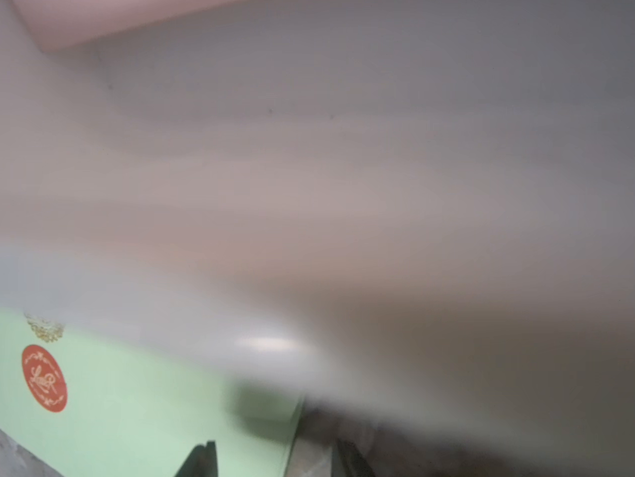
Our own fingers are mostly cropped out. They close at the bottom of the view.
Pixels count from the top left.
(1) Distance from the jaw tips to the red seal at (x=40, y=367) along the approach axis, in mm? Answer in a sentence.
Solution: Along the gripper's pointing direction, the red seal at (x=40, y=367) lies ahead of the fingertips by 51 millimeters.
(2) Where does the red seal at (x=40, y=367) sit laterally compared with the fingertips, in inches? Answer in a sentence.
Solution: Compared with the fingertips, the red seal at (x=40, y=367) sits off to the side by 4.1 inches left.
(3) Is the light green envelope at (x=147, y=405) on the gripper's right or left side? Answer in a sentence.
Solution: To line up with the light green envelope at (x=147, y=405), the gripper must shift left.
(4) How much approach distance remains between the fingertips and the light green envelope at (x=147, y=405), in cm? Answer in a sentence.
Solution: Along the gripper's pointing direction, the light green envelope at (x=147, y=405) lies ahead of the fingertips by 2.8 centimeters.
